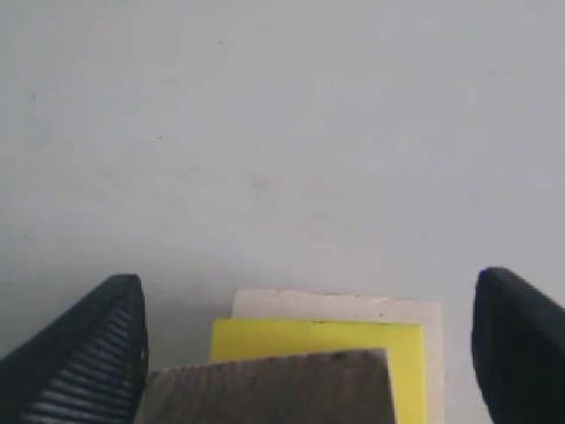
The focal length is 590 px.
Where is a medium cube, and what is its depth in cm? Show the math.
Location: (268, 407)
Endpoints: (143, 405), (393, 405)
Size in the image = 393 − 143 = 250 px
Actual size ≈ 4.8 cm
Depth = focal length × actual size ÷ size in the image = 590 × 4.8 ÷ 250 = 11.3 cm
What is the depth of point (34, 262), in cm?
33.6
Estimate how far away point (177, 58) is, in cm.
36.8
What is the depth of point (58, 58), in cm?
38.1
